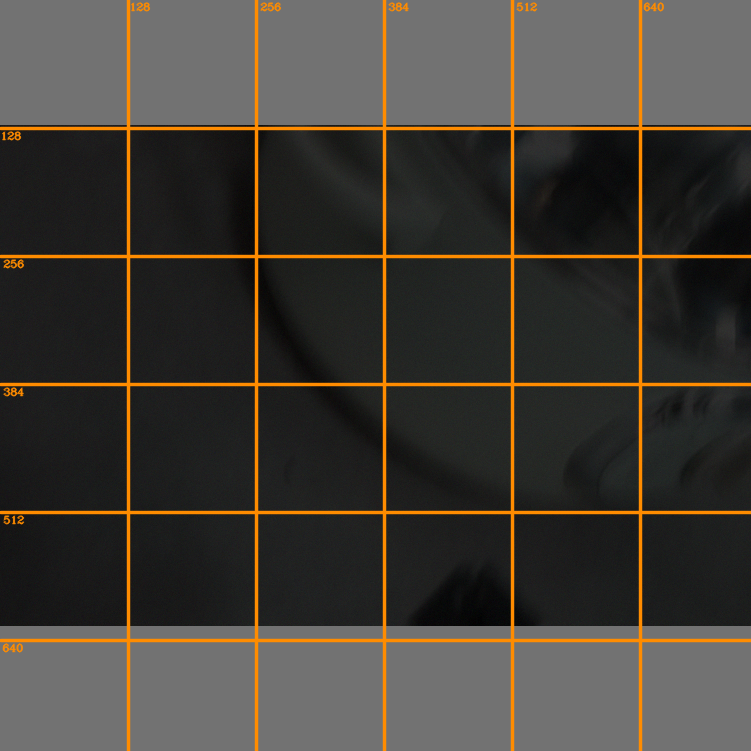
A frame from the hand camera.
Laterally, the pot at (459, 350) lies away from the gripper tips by 0.4 cm left.
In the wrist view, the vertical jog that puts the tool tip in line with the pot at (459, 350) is 0.4 cm up.
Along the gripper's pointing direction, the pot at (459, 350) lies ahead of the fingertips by 15.1 cm.
